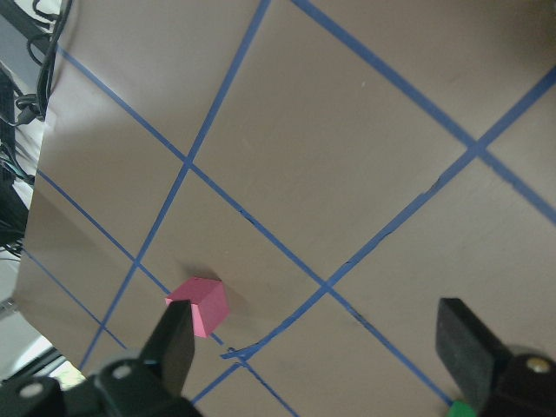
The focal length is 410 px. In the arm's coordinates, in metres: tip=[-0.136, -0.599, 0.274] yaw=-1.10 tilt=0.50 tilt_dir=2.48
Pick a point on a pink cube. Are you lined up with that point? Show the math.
Pink cube: pixel (205, 293)
Where the gripper would land: (430, 143)
Gap right in the picture ≈ -0.263 m
Gap up in the picture ≈ -0.228 m
Picture right, in the arm's axes = (cos(yaw), sin(yaw)) = (cos(-1.10), sin(-1.10)) = (0.454, -0.891)
Picture up, in the arm's axes = (-sin(yaw), cos(yaw)) = (0.891, 0.454)
Move = gap right × picture right + gap up × picture up = -0.263 × (0.454, -0.891) + (-0.228) × (0.891, 0.454) = (-0.323, 0.131) m
New position = tip + move = (-0.136, -0.599) + (-0.323, 0.131) = (-0.459, -0.468) m
Distance to move = √((-0.323)² + 0.131²) = 0.349 m
Lined up (within 0.02 m)? 0.349 ≥ 0.02, so no
